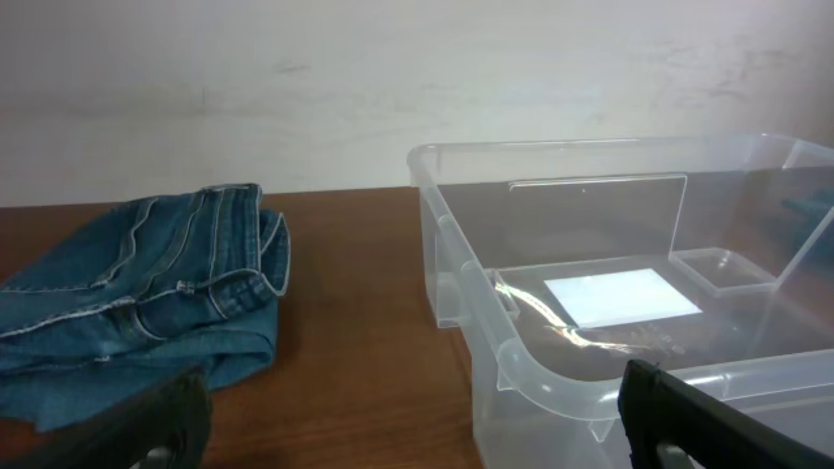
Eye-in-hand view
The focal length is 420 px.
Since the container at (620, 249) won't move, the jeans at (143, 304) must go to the right in the image to meet it.
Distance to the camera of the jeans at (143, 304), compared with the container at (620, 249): closer.
